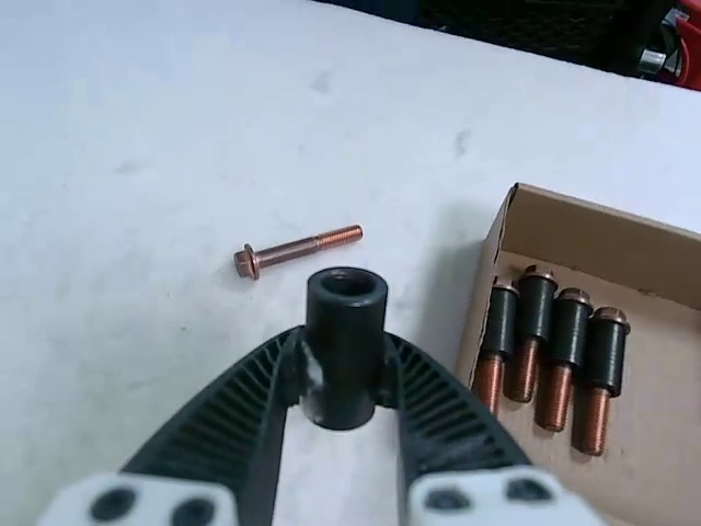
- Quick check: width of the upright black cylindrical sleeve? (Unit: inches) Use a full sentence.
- The physical width of the upright black cylindrical sleeve comes out to 0.8 inches.
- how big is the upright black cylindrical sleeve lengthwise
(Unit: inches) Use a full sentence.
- The real-world length of the upright black cylindrical sleeve comes to approximately 1.7 inches.
